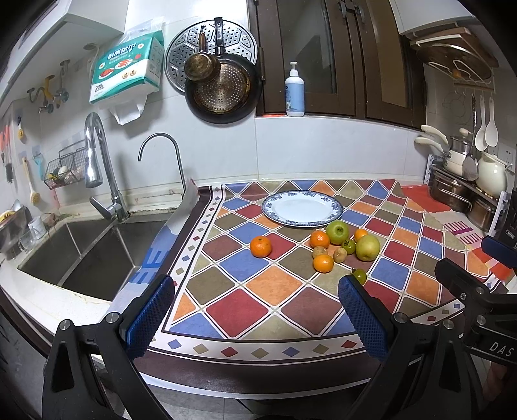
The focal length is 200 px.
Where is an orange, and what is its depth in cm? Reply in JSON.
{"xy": [261, 245], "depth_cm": 36.3}
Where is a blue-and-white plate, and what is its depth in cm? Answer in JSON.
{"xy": [299, 209], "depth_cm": 53.9}
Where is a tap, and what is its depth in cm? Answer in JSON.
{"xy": [117, 209], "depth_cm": 56.1}
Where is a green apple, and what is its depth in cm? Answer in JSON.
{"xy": [338, 232], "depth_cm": 37.1}
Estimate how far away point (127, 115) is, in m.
0.470
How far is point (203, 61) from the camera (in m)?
0.380
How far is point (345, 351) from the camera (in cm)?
19.0
